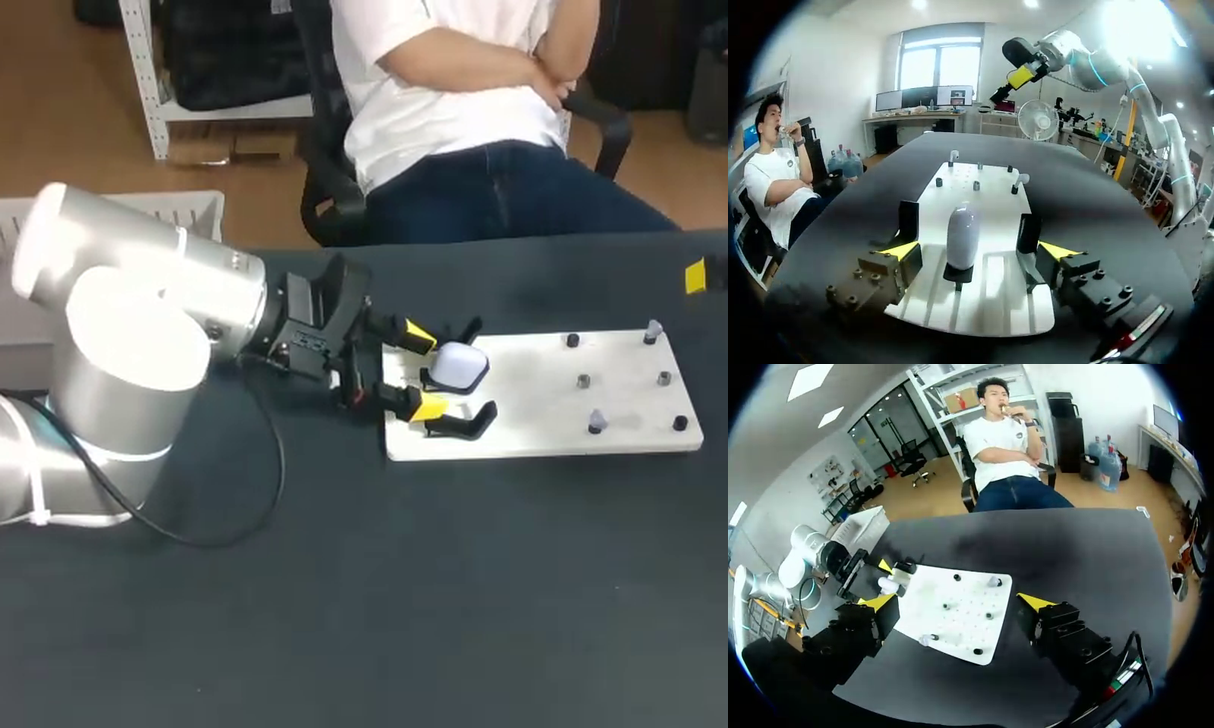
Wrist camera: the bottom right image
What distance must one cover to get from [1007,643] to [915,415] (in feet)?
14.203

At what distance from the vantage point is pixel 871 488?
12.882ft

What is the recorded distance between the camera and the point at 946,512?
1917mm

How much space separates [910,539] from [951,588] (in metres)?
0.234

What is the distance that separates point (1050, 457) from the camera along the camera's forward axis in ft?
5.193

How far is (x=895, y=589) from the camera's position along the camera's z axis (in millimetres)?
300

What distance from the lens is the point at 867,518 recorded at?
63.5cm

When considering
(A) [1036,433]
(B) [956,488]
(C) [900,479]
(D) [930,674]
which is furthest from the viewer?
(C) [900,479]

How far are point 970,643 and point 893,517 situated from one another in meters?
2.528

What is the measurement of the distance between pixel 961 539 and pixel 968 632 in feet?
0.716

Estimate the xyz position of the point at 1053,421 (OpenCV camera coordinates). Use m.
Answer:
(1.028, -1.351, 1.211)

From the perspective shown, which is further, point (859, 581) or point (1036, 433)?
point (1036, 433)

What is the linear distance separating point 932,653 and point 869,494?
471.0 centimetres

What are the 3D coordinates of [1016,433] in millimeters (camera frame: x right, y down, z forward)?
(303, -605, 719)

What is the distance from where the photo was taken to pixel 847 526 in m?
0.682

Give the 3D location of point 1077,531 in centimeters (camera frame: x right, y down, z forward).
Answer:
(23.9, -2.0, 27.3)

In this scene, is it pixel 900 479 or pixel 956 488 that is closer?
pixel 956 488

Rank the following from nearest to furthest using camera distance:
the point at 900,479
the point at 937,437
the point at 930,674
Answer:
the point at 930,674 → the point at 937,437 → the point at 900,479

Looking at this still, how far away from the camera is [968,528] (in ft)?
1.319

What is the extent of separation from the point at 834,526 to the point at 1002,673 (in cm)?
409.2

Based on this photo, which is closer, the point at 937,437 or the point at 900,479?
the point at 937,437

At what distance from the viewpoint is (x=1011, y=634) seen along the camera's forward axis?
8.14 inches

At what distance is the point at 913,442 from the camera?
102.79 inches
